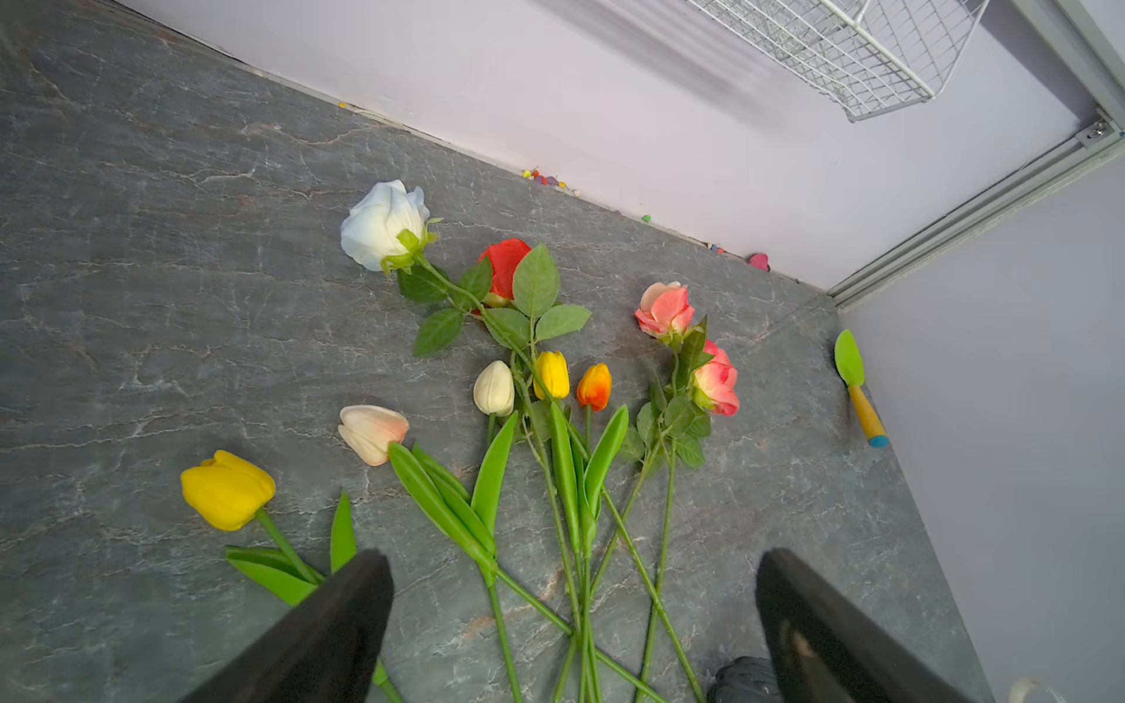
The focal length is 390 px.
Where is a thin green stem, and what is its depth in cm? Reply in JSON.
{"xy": [658, 604], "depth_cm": 33.9}
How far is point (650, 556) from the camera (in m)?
0.368
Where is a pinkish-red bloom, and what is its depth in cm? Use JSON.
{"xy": [716, 376], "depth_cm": 44.3}
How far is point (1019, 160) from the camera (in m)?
0.568
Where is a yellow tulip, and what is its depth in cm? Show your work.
Pixel: (228, 487)
Endpoints: (201, 463), (255, 514)
Size in the image = √((255 - 201)² + (514 - 463)²) = 74 px
Physical size ≈ 4.2 cm
Depth = focal length · physical size / size in the image = 390 · 4.2 / 74 = 22.1 cm
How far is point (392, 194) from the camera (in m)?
0.319
